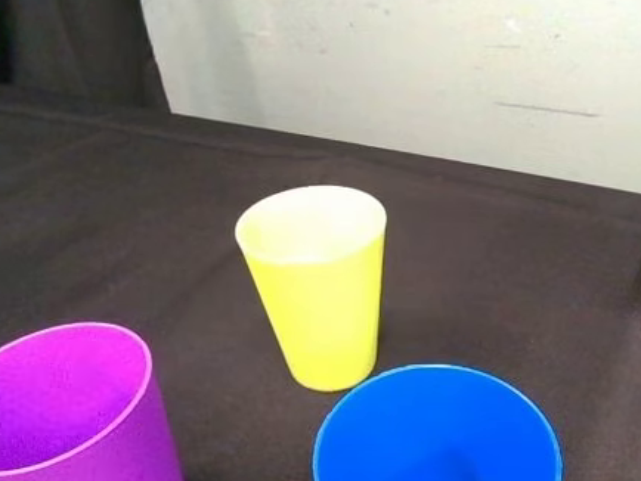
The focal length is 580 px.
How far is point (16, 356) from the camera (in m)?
0.195
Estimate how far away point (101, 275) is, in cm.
37.4
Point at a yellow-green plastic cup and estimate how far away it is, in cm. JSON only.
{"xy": [316, 289], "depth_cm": 23.3}
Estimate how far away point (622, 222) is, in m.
0.386
